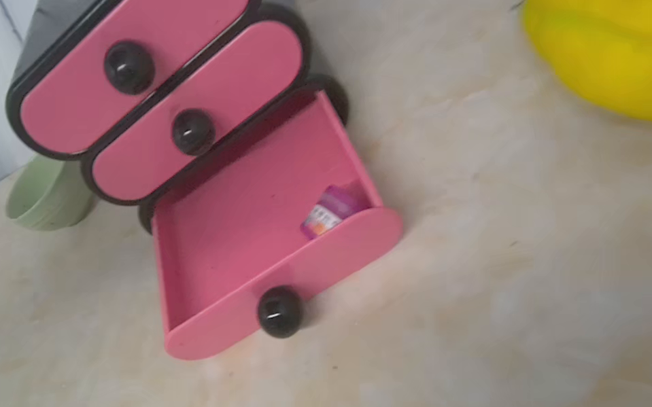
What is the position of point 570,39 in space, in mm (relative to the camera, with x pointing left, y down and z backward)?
(-116, -73, -243)

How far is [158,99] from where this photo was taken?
0.285 meters

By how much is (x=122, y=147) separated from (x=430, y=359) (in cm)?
23.1

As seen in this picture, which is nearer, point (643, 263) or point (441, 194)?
point (643, 263)

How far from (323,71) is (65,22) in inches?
6.67

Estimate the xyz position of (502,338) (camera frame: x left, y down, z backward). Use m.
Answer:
(-0.084, 0.062, -0.235)

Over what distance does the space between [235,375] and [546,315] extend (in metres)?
0.184

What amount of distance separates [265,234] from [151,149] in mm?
99

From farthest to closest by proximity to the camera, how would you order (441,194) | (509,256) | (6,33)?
(6,33) → (441,194) → (509,256)

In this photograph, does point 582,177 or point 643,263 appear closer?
point 643,263

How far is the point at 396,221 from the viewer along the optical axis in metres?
0.271

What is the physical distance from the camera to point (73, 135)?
283 mm

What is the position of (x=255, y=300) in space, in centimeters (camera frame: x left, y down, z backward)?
(4.6, 5.7, -28.1)

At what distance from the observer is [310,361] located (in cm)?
27.5

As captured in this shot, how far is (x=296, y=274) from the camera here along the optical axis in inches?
10.86

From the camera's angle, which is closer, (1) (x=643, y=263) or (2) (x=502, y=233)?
(1) (x=643, y=263)

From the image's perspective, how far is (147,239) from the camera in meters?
0.414

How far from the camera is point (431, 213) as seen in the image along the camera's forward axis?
28.7 centimetres

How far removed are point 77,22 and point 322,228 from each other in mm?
181

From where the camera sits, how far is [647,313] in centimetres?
21.5

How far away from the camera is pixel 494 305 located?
244 mm

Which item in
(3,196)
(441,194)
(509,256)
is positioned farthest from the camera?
(3,196)

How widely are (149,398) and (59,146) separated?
0.593ft
